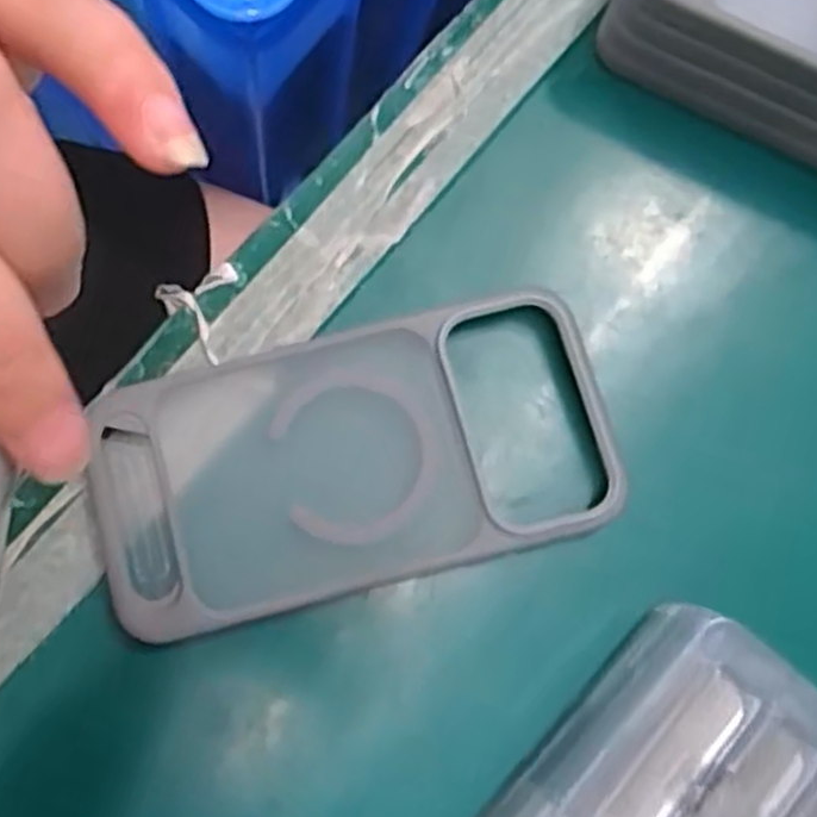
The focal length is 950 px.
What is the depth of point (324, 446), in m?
0.301
